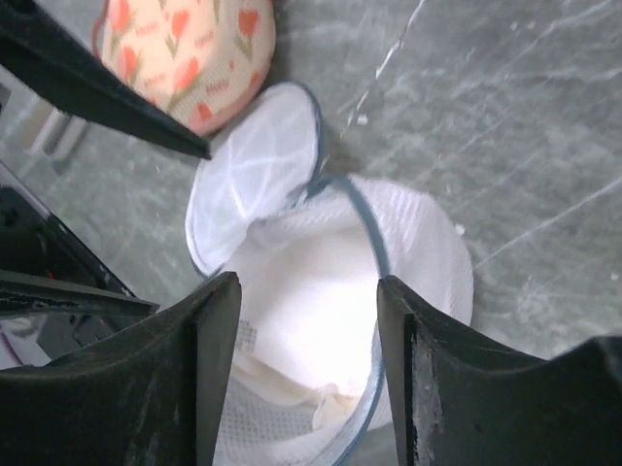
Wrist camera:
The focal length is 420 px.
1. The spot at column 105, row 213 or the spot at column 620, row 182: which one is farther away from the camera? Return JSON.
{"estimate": "spot at column 105, row 213"}
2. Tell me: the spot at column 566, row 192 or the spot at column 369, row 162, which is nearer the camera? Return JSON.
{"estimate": "spot at column 566, row 192"}
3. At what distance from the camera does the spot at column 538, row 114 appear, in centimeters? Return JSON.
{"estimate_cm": 27.6}
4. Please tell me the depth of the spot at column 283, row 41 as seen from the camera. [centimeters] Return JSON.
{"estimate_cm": 35.9}
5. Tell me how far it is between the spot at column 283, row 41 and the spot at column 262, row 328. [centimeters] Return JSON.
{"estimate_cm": 23.9}
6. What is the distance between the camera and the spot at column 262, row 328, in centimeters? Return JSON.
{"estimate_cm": 29.2}
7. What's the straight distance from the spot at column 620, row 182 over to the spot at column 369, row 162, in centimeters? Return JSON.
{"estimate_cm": 16.5}
